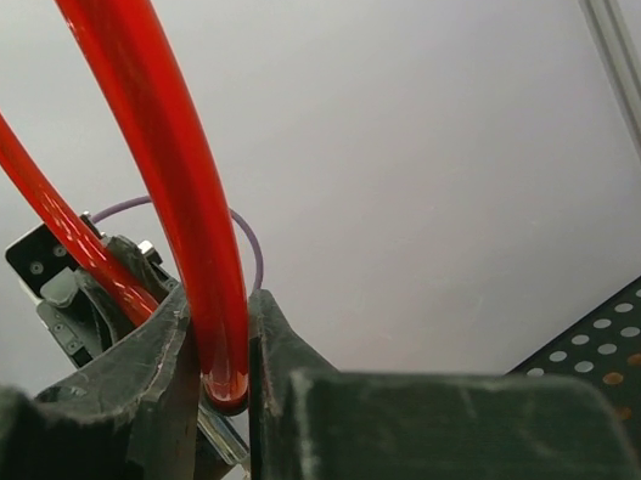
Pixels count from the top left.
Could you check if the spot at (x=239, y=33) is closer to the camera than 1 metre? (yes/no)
Yes

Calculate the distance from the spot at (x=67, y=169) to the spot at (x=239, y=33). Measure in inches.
11.6 inches

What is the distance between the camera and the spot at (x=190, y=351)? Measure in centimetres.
10.7 centimetres

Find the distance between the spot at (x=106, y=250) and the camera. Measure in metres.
0.205 metres

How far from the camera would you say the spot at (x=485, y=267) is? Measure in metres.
0.837 metres

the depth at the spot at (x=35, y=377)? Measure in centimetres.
66.4 centimetres

